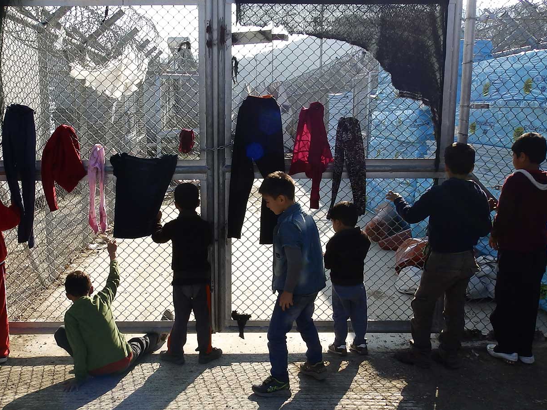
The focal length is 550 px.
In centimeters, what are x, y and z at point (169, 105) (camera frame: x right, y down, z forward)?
(-88, -83, 450)

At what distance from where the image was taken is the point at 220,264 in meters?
4.08

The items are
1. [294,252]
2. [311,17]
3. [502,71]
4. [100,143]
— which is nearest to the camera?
[294,252]

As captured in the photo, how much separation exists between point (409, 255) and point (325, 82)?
1.86 meters

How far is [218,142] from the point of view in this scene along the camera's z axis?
155 inches

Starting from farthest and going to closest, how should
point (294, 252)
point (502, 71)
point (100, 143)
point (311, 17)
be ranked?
point (502, 71)
point (100, 143)
point (311, 17)
point (294, 252)

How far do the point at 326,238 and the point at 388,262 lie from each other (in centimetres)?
122

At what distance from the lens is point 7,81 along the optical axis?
4.03m

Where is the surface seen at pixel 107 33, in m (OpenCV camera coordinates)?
(-1.34, -1.39, 4.29)

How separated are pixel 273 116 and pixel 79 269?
3556 millimetres

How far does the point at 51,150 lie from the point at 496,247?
10.6 feet

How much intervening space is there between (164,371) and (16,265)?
6.60 feet

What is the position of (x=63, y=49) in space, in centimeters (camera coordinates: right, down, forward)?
(-177, -131, 445)

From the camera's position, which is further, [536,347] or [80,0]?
[536,347]

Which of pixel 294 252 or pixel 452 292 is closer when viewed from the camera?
pixel 294 252

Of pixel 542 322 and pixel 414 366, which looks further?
pixel 542 322

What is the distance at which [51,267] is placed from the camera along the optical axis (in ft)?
18.6

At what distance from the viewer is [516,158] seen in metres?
3.95

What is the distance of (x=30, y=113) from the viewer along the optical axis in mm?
3744

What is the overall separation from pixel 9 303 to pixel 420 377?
3.21m

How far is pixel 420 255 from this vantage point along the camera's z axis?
483cm

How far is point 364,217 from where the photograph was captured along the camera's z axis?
923cm

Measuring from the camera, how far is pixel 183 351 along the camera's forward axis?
3.98m
